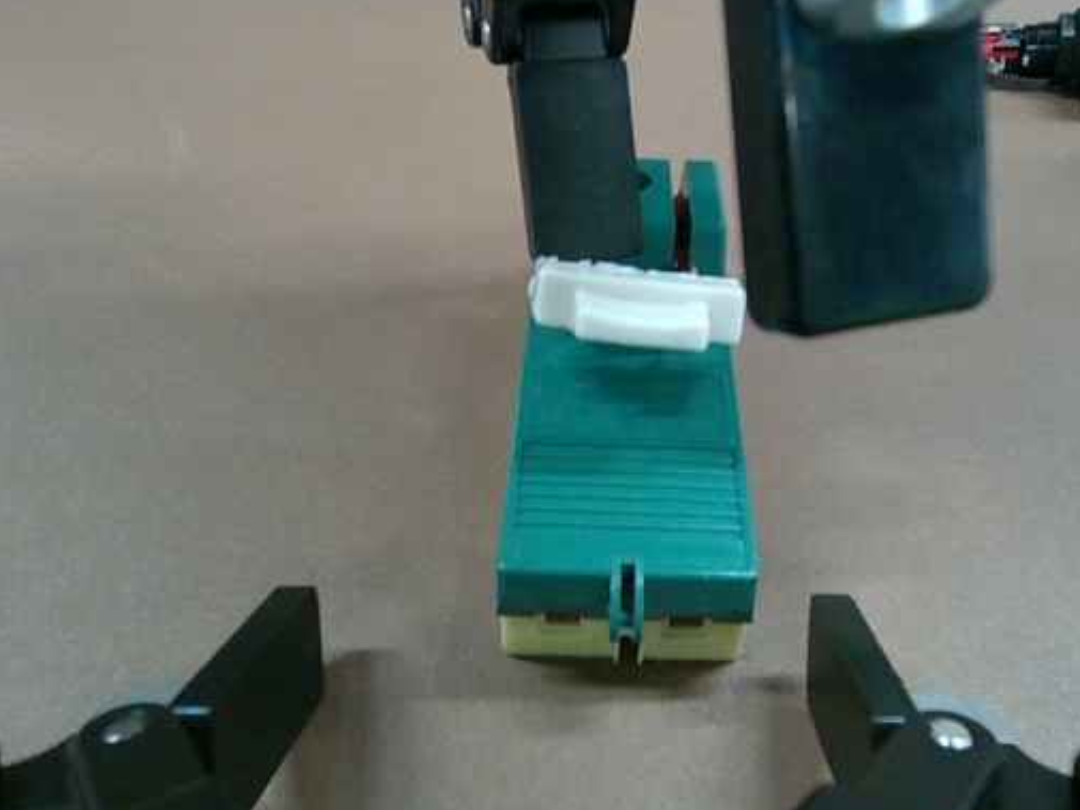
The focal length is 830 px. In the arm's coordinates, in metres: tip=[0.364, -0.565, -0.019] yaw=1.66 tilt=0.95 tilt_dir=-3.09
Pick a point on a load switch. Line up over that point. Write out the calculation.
Load switch: pixel (629, 490)
Going straight down, the gripper lands at: (564, 640)
Error right in the image ≈ 0.012 m
Error up in the image ≈ 0.009 m
Image right, in the arm's axes = (cos(yaw), sin(yaw)) = (cos(1.66), sin(1.66)) = (-0.089, 0.996)
Image up, in the arm's axes = (-sin(yaw), cos(yaw)) = (-0.996, -0.089)
Move = error right × image right + error up × image up = 0.012 × (-0.089, 0.996) + 0.009 × (-0.996, -0.089) = (-0.010, 0.011) m
Goal = tip + move = (0.364, -0.565) + (-0.010, 0.011) = (0.354, -0.554) m
Distance to move = √((-0.010)² + 0.011²) = 0.015 m
Lined up before the move (within 0.02 m)? 0.015 < 0.02, so yes
